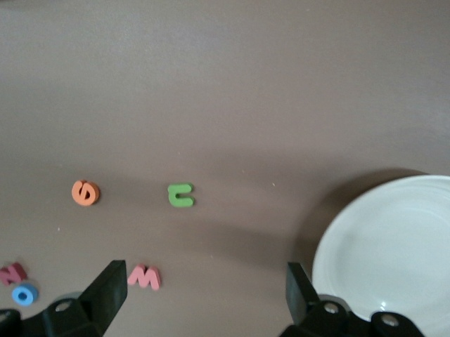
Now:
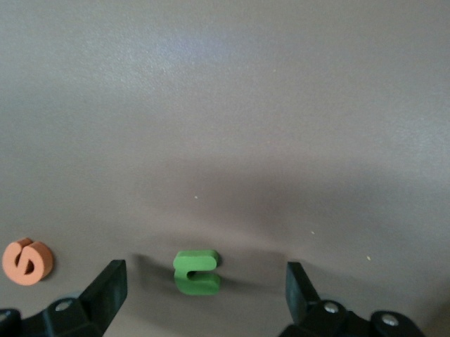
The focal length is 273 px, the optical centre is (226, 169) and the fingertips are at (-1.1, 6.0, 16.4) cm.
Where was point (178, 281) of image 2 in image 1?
[170, 199]
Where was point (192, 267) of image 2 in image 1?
[178, 191]
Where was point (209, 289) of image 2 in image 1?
[187, 203]
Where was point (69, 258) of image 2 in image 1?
[108, 191]
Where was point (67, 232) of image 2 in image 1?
[107, 176]
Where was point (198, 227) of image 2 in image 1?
[180, 170]
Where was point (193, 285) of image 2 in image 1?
[178, 201]
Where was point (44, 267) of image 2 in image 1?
[95, 196]
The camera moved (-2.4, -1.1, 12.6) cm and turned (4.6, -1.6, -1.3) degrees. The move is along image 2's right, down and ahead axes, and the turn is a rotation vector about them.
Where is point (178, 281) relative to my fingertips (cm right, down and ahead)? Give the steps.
Match in image 1: (170, 199)
Lens distortion: small
Without the rotation = (170, 199) rotated by (-4.6, 1.6, 1.3) degrees = (176, 220)
Parallax in y = 220 - 281 = -61 px
Pixels from centre = 220 - 169 = 51 px
Depth = (focal length · move down - pixels from centre · move ahead) / parallax = (273 · (-1.1) - 51 · 12.6) / (-61) = (-300.3 - 642.6) / (-61) = -942.9 / (-61) = 15.5 cm
Right of the camera = (x - centre x) · depth / focal length = (178 - 226) · 15.5 / 273 = -2.7 cm
Down from the camera = (y - centre y) · depth / focal length = (281 - 169) · 15.5 / 273 = 6.4 cm
From the fingertips = (right, down, depth) - fingertips = (-2.7, 6.4, 15.5) - (-1.1, 6.0, 16.4) = (-1.6, 0.4, -0.9) cm
Is that point where the fingertips would close? yes
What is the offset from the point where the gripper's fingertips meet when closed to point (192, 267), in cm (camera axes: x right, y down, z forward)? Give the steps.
Match in image 1: (178, 191)
Lens distortion: small
Without the rotation = (178, 191) rotated by (-4.6, 1.6, 1.3) degrees = (185, 212)
Parallax in y = 212 - 267 = -55 px
Pixels from centre = 212 - 169 = 43 px
Depth = (focal length · move down - pixels from centre · move ahead) / parallax = (273 · (-1.1) - 43 · 12.6) / (-55) = (-300.3 - 541.8) / (-55) = -842.1 / (-55) = 15.3 cm
Right of the camera = (x - centre x) · depth / focal length = (192 - 226) · 15.3 / 273 = -1.9 cm
Down from the camera = (y - centre y) · depth / focal length = (267 - 169) · 15.3 / 273 = 5.5 cm
From the fingertips = (right, down, depth) - fingertips = (-1.9, 5.5, 15.3) - (-1.1, 6.0, 16.4) = (-0.8, -0.5, -1.1) cm
Is that point where the fingertips would close? yes
